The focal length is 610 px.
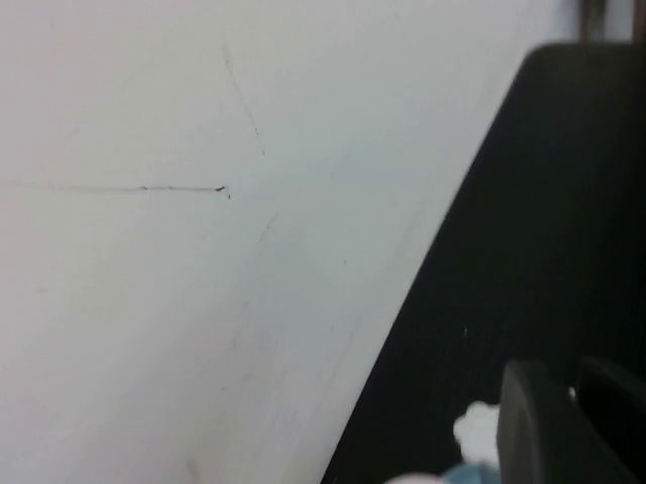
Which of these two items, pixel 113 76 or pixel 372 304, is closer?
pixel 113 76

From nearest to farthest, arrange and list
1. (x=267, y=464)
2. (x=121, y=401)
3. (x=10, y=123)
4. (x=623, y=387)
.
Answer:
(x=623, y=387), (x=10, y=123), (x=121, y=401), (x=267, y=464)

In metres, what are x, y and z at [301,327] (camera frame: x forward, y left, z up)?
(0.412, 0.016, -0.053)

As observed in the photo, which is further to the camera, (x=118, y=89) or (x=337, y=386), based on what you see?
(x=337, y=386)

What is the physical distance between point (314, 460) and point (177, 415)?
0.18 meters

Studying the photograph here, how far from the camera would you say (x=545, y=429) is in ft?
0.29

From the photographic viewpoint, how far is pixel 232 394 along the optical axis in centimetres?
36.2

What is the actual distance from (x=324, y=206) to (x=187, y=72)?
0.16 meters

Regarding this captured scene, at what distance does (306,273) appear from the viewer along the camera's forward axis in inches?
15.83

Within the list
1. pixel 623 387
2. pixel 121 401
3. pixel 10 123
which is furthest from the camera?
pixel 121 401

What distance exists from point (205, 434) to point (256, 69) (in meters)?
0.20

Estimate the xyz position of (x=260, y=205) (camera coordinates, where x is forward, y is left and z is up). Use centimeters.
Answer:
(34.1, 3.6, 2.4)

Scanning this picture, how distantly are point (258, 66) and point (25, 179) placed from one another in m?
0.13

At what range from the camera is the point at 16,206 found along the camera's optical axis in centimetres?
21.6

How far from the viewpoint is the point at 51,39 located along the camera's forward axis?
0.21m

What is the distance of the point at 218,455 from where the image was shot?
0.36 meters

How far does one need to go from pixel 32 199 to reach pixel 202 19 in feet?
0.35

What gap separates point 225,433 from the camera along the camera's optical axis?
0.37 m

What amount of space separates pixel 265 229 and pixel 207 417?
4.37 inches

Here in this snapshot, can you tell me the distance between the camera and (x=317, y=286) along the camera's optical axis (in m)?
0.42

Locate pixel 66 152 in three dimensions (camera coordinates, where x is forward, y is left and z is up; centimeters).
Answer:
(22.8, 9.5, 3.5)

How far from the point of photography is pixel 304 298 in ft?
1.34

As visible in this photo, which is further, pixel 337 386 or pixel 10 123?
pixel 337 386
